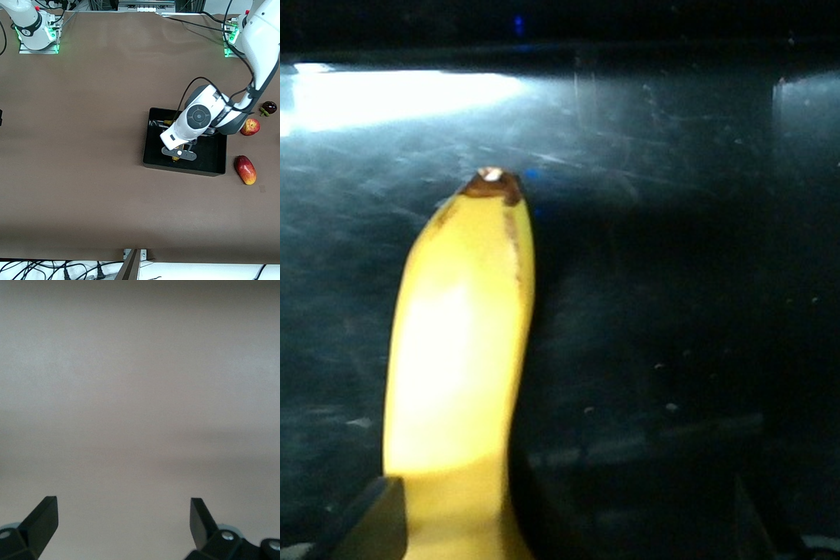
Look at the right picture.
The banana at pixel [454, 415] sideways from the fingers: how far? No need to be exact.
0.03 m to the left to line up with the banana at pixel [454, 415].
